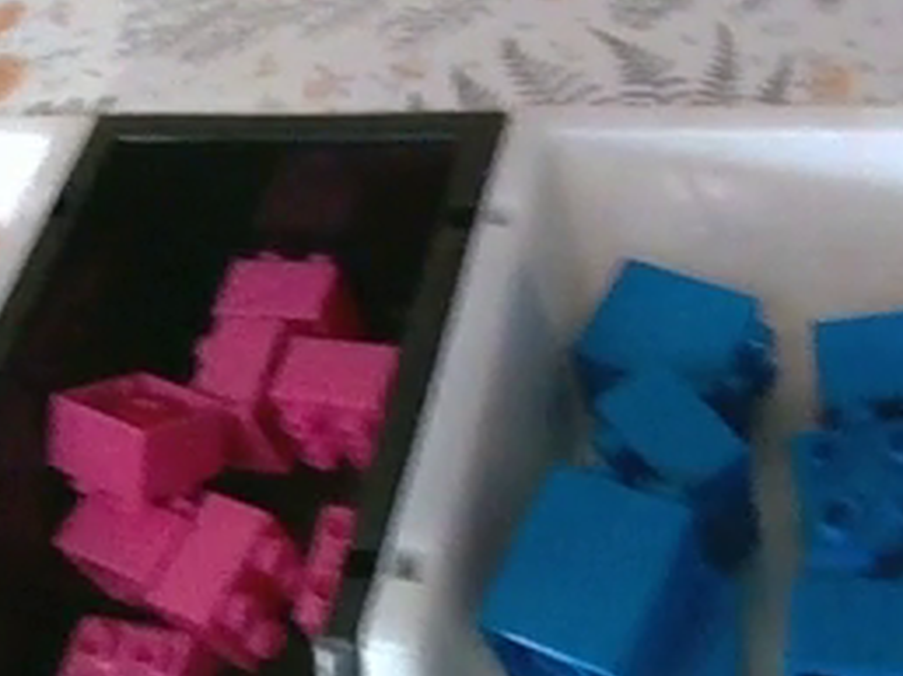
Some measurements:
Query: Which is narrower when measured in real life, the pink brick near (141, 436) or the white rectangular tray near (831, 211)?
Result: The pink brick.
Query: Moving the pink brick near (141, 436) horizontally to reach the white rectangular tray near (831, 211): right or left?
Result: Right.
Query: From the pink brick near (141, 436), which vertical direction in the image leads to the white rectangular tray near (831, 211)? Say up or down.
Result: Up.
